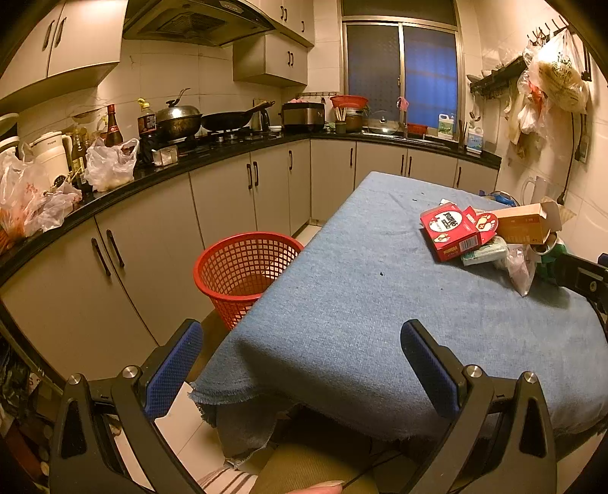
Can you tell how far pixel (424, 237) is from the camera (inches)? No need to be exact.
14 in
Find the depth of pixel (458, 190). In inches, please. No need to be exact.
24 in
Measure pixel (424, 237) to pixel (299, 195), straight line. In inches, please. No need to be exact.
54 in
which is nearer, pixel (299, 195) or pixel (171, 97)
pixel (171, 97)
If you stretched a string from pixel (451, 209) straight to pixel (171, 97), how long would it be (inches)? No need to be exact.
57 in
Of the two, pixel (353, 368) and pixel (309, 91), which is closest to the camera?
pixel (353, 368)
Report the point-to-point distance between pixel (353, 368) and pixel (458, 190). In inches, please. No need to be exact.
28 in
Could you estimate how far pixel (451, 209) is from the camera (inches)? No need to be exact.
13 in
